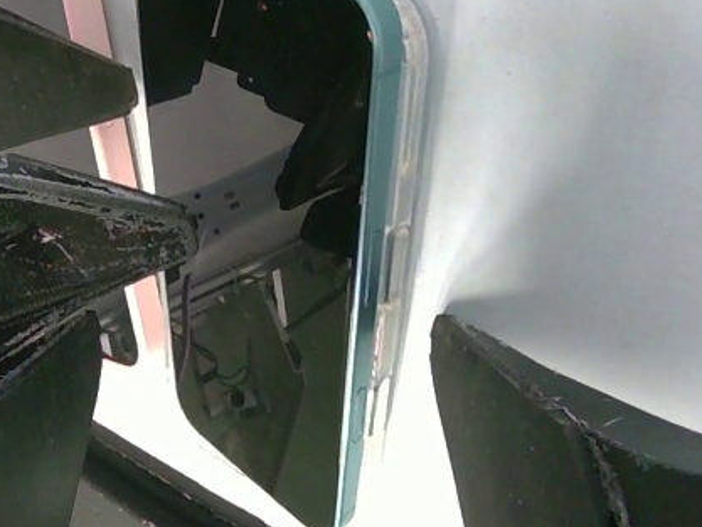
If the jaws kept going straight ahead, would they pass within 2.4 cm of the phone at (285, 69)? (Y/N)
N.
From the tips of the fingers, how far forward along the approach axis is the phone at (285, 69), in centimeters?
2.6 cm.
